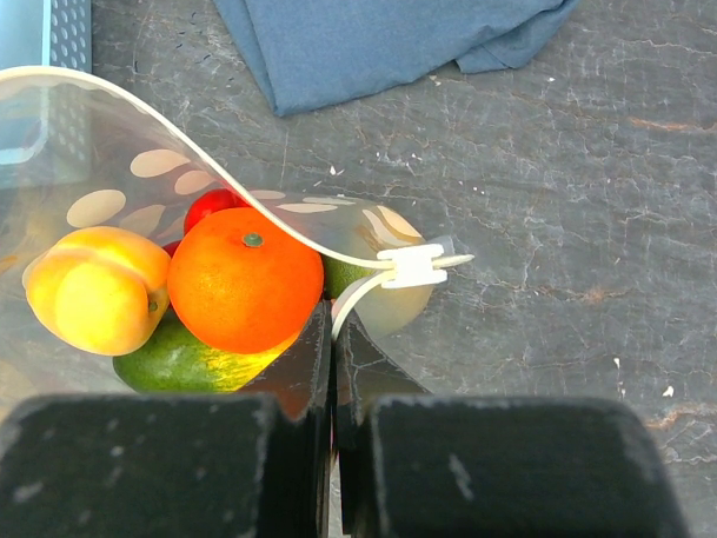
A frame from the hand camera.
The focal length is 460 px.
**If the yellow fruit at column 95, row 287 were nudged slightly to the left from the camera's view, would the yellow fruit at column 95, row 287 and the orange fruit at column 244, row 281 end up further apart or closer together?**
Further apart.

**After rotating the frame by 180°, which direction from the yellow fruit at column 95, row 287, left or right, would you look to find the orange fruit at column 244, row 281?**
Left.

